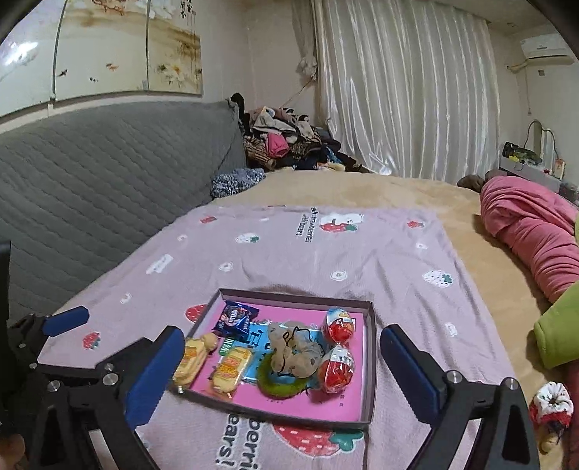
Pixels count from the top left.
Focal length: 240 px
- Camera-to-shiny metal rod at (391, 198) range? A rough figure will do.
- I can't answer that: there isn't a shiny metal rod in the photo.
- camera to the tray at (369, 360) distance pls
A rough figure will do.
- 0.31 meters
